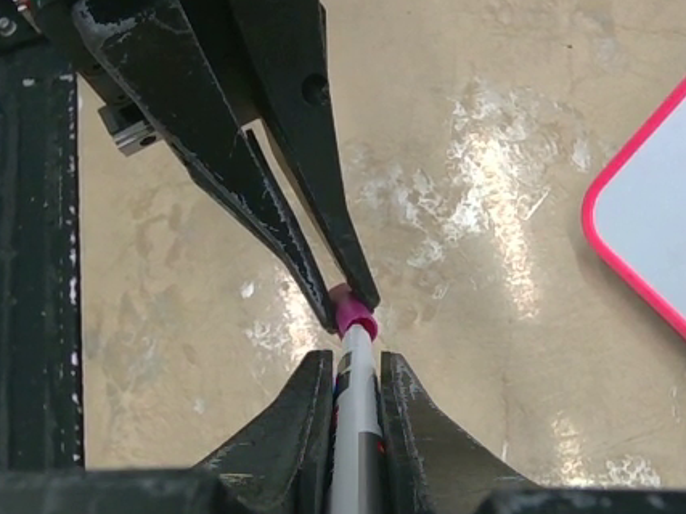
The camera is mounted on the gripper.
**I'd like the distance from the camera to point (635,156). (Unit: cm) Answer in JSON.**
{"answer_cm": 29.6}

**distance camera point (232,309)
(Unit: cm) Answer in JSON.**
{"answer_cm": 36.7}

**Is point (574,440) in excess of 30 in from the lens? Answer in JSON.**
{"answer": false}

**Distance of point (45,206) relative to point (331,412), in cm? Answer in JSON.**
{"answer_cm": 36.9}

